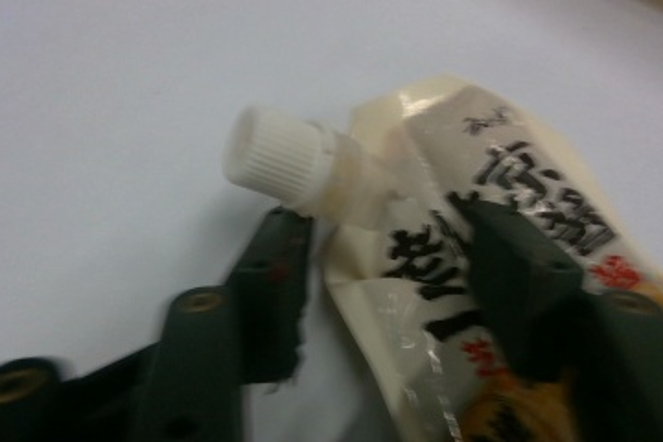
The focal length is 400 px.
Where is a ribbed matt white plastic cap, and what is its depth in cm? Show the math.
Pixel: (280, 151)
Endpoints: (264, 192), (295, 119)
Apparent span = √((295 − 264)² + (192 − 119)²) = 79 px
Physical span ≈ 1.8 cm
Depth = focal length × physical span / apparent span = 400 × 1.8 / 79 = 9.1 cm
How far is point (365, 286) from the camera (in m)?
0.090
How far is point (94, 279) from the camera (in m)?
0.113
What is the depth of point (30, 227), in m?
0.120
